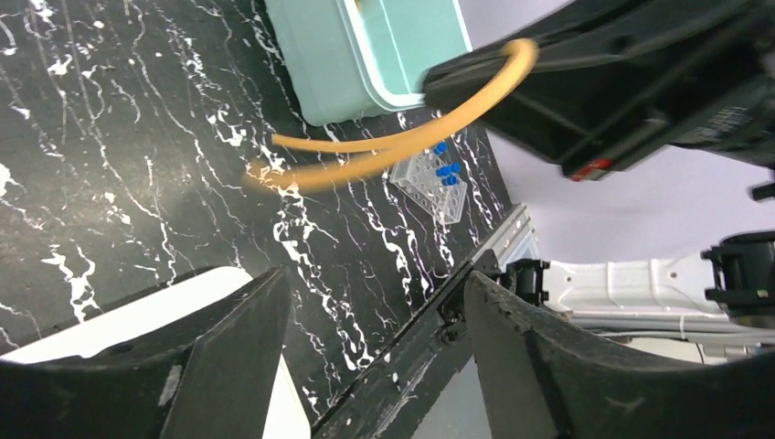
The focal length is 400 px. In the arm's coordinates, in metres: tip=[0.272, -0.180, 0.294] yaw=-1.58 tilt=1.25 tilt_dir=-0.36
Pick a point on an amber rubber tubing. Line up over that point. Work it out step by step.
Amber rubber tubing: at (431, 134)
Spot straight below the gripper: (148, 292)
Gap right in the image ≈ 0.019 m
Gap up in the image ≈ 0.057 m
Image right, in the arm's axes = (cos(yaw), sin(yaw)) = (cos(-1.58), sin(-1.58)) = (-0.009, -1.000)
Image up, in the arm's axes = (-sin(yaw), cos(yaw)) = (1.000, -0.009)
Move = gap right × image right + gap up × image up = 0.019 × (-0.009, -1.000) + 0.057 × (1.000, -0.009) = (0.057, -0.020) m
New position = tip + move = (0.272, -0.180) + (0.057, -0.020) = (0.329, -0.200) m
Length of the move = √(0.057² + (-0.020)²) = 0.060 m
Lined up to begin with (within 0.02 m)? 0.060 ≥ 0.02, so no
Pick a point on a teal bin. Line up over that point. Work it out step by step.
Teal bin: at (362, 48)
Spot straight below the gripper: (148, 292)
Gap right in the image ≈ 0.109 m
Gap up in the image ≈ 0.221 m
Image right, in the arm's axes = (cos(yaw), sin(yaw)) = (cos(-1.58), sin(-1.58)) = (-0.009, -1.000)
Image up, in the arm's axes = (-sin(yaw), cos(yaw)) = (1.000, -0.009)
Move = gap right × image right + gap up × image up = 0.109 × (-0.009, -1.000) + 0.221 × (1.000, -0.009) = (0.220, -0.111) m
New position = tip + move = (0.272, -0.180) + (0.220, -0.111) = (0.492, -0.291) m
Length of the move = √(0.220² + (-0.111)²) = 0.246 m
Lined up to begin with (within 0.02 m)? 0.246 ≥ 0.02, so no
